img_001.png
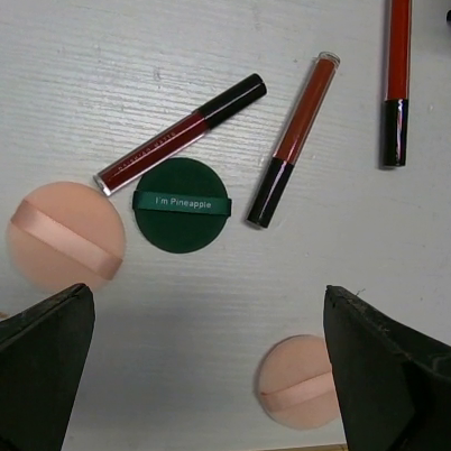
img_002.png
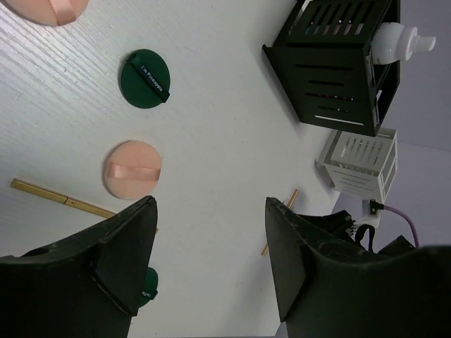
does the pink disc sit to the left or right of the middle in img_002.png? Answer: Left.
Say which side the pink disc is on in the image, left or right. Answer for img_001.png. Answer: Right.
